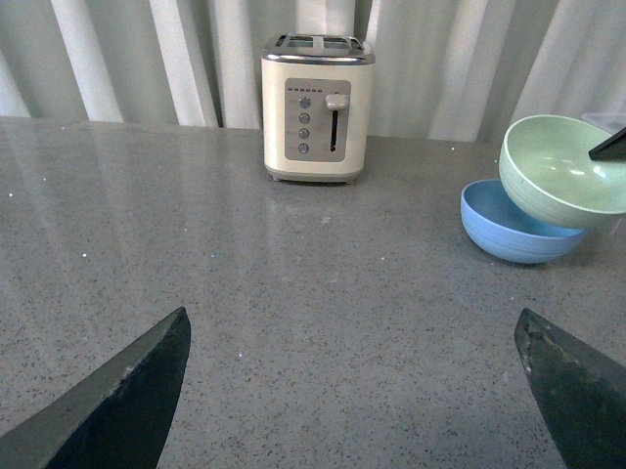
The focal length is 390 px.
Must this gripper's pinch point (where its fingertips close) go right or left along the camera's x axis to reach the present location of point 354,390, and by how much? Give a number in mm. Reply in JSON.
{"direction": "right", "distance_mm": 22}

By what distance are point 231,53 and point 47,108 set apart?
43.3 cm

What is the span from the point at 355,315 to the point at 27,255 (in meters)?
0.35

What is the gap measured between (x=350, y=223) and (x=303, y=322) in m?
0.19

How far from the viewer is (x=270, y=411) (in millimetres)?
269

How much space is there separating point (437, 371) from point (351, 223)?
232mm

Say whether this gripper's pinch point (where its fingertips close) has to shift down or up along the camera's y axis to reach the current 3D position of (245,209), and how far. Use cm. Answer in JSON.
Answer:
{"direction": "up", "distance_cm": 6.2}

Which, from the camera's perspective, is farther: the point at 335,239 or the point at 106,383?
the point at 335,239

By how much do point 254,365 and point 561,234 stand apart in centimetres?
36.7

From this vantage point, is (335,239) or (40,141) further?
(40,141)

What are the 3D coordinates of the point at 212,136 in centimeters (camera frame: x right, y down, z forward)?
(-19.4, -20.2, 75.6)

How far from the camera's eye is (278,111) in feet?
1.68

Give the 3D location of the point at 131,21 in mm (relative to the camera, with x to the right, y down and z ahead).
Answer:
(-337, -407, 719)

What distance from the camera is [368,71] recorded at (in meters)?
0.49

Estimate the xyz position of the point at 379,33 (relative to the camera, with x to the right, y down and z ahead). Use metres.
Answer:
(0.114, -0.357, 0.668)

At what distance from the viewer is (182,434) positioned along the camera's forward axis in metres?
0.25

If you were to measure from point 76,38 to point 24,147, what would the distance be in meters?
0.22

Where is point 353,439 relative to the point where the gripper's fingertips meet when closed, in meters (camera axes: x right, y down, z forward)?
(0.018, 0.109, 0.153)

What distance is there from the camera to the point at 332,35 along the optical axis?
0.66 metres

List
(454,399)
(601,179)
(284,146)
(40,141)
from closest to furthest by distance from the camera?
1. (454,399)
2. (601,179)
3. (284,146)
4. (40,141)

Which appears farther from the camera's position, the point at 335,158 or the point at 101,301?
the point at 335,158

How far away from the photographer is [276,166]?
0.56 m

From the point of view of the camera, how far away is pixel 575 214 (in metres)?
0.34

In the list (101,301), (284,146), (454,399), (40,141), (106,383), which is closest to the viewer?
(106,383)

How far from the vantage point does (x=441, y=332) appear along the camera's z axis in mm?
339

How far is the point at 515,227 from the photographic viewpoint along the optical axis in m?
0.47

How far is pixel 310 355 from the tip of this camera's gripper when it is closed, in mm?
223
